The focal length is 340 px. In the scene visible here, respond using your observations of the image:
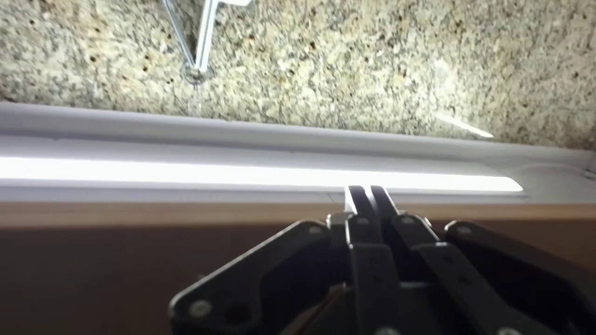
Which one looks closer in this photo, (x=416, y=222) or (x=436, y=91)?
(x=416, y=222)

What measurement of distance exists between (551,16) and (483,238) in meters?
0.73

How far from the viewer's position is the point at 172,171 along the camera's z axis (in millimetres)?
410

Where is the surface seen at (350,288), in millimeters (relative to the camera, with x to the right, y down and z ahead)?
(13, 32, 90)

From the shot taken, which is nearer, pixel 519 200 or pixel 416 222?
pixel 416 222

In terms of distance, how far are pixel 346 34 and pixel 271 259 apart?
498mm

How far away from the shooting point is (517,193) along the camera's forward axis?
0.58m

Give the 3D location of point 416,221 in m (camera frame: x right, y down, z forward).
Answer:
(0.043, 0.020, 0.127)

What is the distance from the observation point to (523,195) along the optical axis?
1.902 feet

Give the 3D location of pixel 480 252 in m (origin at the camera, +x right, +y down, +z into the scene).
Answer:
(0.059, 0.028, 0.111)

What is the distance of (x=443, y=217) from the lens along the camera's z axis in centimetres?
32.8

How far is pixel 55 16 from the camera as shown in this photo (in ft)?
1.37

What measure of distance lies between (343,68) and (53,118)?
0.42 meters

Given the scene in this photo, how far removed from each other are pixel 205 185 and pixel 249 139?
13.7 cm

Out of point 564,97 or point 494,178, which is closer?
point 494,178

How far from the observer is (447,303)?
8.5cm

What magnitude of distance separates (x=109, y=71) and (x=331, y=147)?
0.34 metres

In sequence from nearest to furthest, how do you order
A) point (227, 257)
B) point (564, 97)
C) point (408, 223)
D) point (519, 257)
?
point (519, 257), point (408, 223), point (227, 257), point (564, 97)

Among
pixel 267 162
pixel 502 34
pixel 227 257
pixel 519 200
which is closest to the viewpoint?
pixel 227 257

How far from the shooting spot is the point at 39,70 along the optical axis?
0.43 metres

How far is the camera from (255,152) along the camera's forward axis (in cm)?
50.5

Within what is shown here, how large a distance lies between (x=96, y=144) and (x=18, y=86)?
0.12m

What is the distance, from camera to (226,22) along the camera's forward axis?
18.74 inches
